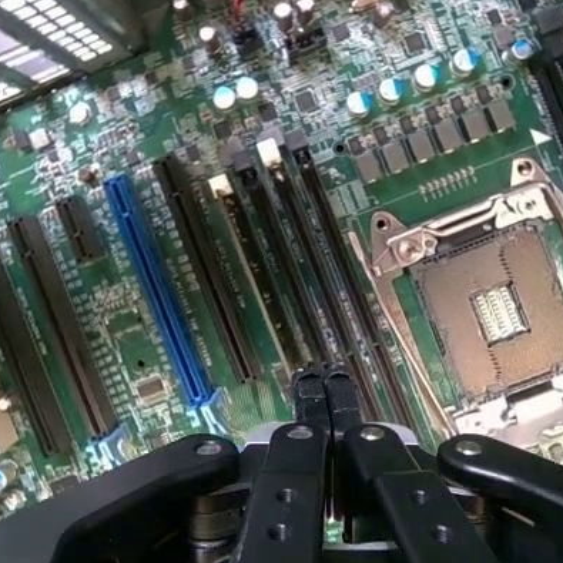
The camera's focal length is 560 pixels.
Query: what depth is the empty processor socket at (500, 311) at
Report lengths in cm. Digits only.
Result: 21.1
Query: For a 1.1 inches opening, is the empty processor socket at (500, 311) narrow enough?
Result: No.
